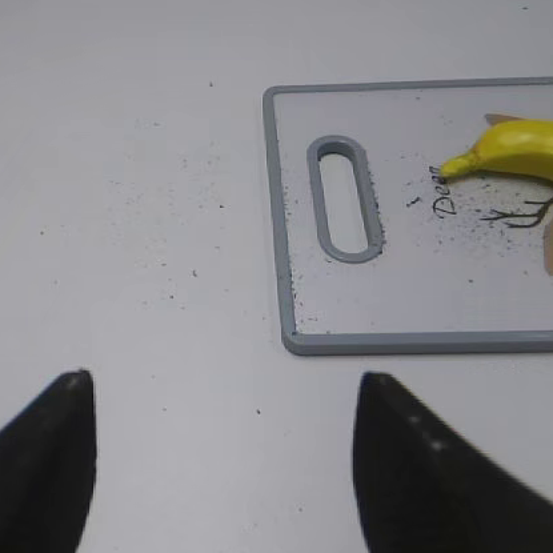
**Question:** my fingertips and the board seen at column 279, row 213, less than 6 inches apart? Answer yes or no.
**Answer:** no

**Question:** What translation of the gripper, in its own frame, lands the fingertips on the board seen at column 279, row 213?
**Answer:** 1.5 inches to the right, then 2.2 inches down, then 12.1 inches forward

